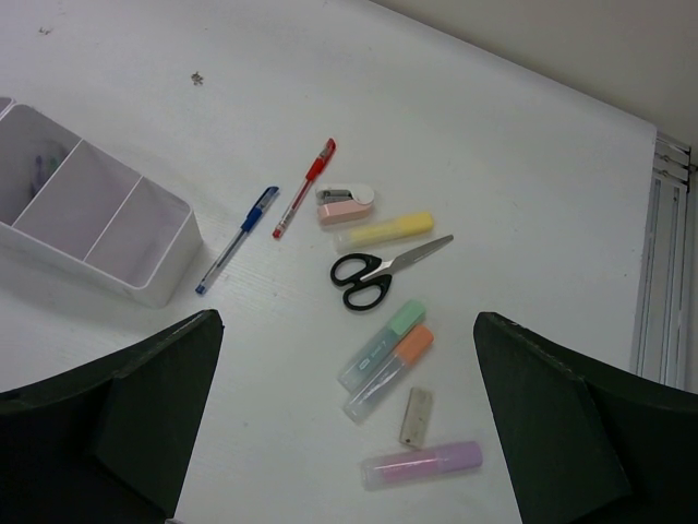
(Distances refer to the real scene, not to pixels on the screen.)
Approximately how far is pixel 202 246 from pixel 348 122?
24.1 cm

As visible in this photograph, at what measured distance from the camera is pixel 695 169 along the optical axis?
2.099 ft

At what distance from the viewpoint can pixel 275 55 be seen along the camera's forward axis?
1.877 ft

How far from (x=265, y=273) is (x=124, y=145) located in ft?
0.739

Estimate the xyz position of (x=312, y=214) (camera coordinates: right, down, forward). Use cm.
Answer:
(-3.8, -5.2, 49.3)

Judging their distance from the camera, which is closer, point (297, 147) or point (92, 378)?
point (92, 378)

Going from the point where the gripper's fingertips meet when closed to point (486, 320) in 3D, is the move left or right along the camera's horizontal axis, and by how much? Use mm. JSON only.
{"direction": "right", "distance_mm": 45}

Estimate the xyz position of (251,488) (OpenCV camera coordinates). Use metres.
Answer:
(-0.085, 0.205, 0.383)

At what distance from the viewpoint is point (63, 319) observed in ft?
1.353

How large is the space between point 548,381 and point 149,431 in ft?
0.298

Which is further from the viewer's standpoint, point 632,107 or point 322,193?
point 632,107

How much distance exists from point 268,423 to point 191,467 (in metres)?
0.077

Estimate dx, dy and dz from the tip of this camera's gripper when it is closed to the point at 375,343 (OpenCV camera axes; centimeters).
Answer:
(3.1, 6.4, 29.1)

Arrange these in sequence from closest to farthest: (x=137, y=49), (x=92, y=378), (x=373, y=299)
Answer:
(x=92, y=378) → (x=373, y=299) → (x=137, y=49)

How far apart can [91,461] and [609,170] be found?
0.670 m

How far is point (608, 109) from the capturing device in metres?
0.627

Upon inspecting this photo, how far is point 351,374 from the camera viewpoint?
43.0 centimetres

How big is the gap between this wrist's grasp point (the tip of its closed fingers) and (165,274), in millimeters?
299

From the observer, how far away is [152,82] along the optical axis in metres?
0.528

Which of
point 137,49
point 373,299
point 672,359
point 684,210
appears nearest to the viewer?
point 373,299

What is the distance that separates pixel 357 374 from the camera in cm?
43.0

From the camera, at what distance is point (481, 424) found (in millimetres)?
434

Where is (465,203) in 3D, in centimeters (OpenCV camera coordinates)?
(14.8, -7.0, 53.0)

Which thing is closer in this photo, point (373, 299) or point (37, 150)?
point (37, 150)

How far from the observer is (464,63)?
617mm

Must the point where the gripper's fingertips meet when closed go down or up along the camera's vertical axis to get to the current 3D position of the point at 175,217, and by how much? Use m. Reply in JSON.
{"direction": "up", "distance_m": 0.063}

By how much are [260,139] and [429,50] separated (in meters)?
0.290
